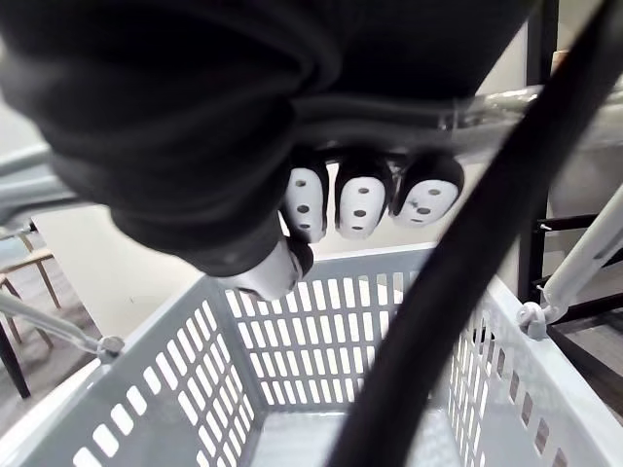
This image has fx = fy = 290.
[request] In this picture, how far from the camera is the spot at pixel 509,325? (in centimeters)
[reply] Looks like 17.1 centimeters.
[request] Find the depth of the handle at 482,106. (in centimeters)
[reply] 7.1 centimeters or so.
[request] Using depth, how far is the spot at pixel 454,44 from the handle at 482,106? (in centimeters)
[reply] Looks like 1.8 centimeters.
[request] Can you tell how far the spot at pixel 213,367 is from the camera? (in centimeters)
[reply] It's 30.6 centimeters away.
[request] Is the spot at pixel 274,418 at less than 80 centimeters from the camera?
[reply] Yep.
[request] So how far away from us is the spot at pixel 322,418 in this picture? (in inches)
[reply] 13.5 inches from the camera.
